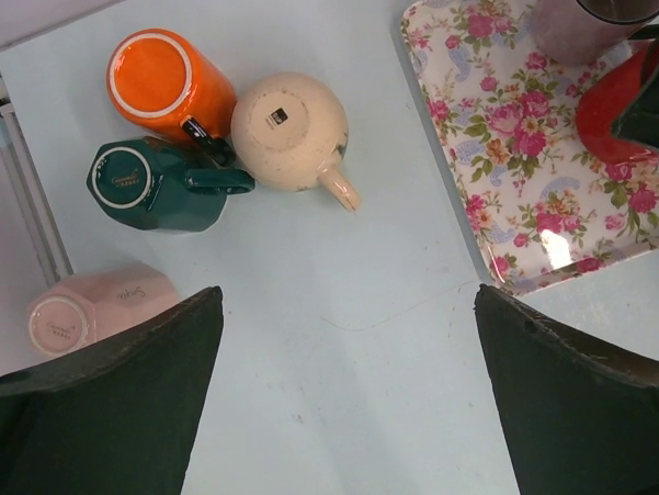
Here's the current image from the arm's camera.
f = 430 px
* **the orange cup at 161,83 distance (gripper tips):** 29 cm
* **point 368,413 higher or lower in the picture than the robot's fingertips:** Lower
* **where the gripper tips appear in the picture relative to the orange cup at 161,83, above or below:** Below
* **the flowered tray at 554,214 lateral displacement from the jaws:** Right by 20 cm
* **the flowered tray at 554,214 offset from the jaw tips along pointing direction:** 20 cm
